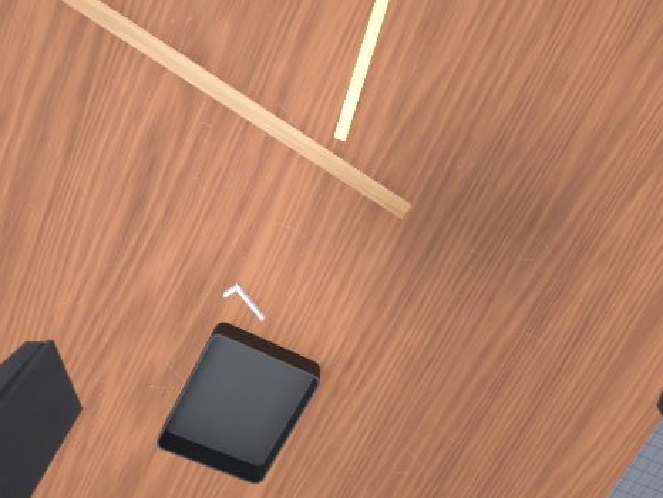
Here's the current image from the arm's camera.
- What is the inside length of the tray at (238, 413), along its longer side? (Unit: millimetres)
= 110
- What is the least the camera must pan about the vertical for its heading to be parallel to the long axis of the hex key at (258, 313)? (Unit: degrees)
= 31
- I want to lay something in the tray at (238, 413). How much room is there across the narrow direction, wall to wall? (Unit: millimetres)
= 90
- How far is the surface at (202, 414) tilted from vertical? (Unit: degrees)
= 90
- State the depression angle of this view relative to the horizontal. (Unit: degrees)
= 73
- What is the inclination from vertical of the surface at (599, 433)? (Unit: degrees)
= 90
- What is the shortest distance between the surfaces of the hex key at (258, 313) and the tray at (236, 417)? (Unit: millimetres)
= 14
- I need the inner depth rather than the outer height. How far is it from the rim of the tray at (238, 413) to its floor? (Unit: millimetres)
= 20
